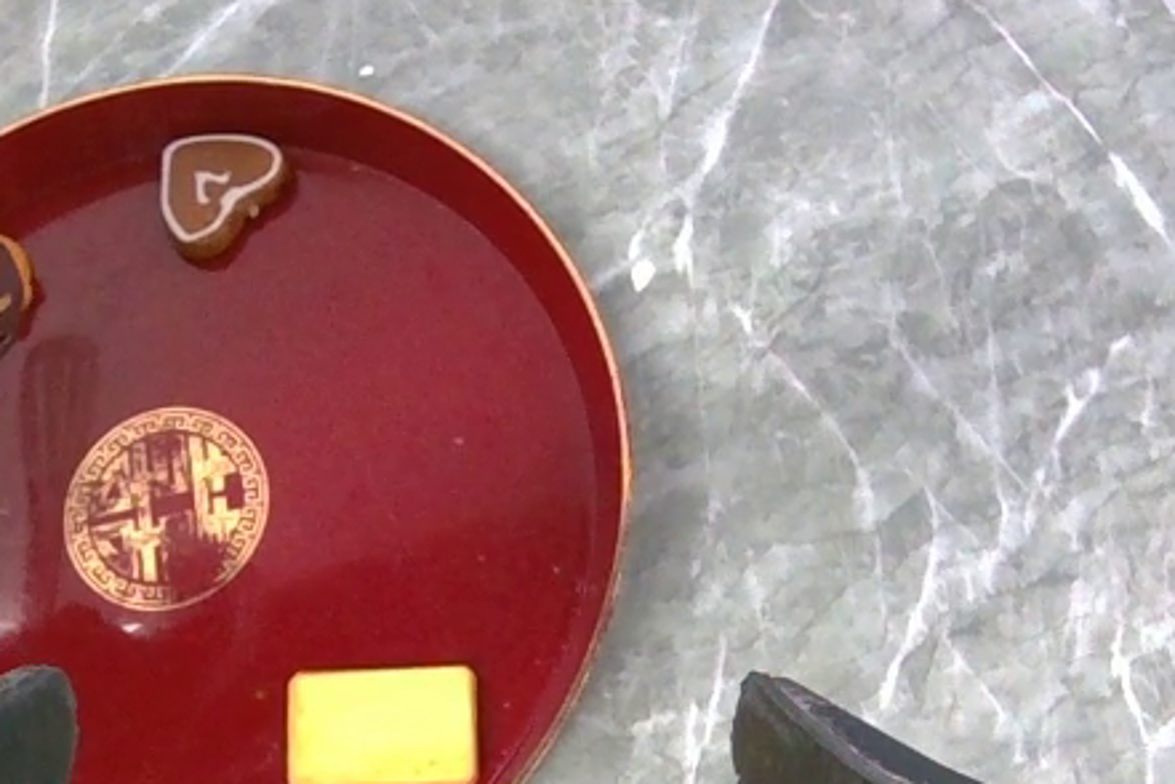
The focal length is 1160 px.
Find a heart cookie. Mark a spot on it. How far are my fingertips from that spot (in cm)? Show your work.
Where the fingertips would meet: at (399, 703), depth ≈ 14.9 cm
Heart cookie: at (222, 177), depth ≈ 40.4 cm
Forward = object depth − fingertip depth = 40.4 − 14.9 = 25.5 cm
Right of the fingertips ≈ -7.2 cm
Down from the fingertips ≈ -15.2 cm
Distance = √(forward² + right² + down²) = √(25.5² + (-7.2)² + (-15.2)²) = 30.5 cm
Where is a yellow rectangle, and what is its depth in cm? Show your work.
Pixel: (379, 721)
Edges: (289, 730), (475, 730)
Apparent span = 475 − 289 = 186 px
True span ≈ 5.5 cm
Distance from the camera = focal length × true span ÷ apparent span = 1160 × 5.5 ÷ 186 = 34.3 cm
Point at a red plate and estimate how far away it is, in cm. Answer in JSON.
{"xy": [355, 377], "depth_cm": 38.3}
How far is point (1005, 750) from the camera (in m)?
0.323
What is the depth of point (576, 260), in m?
0.389
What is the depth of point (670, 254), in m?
0.384
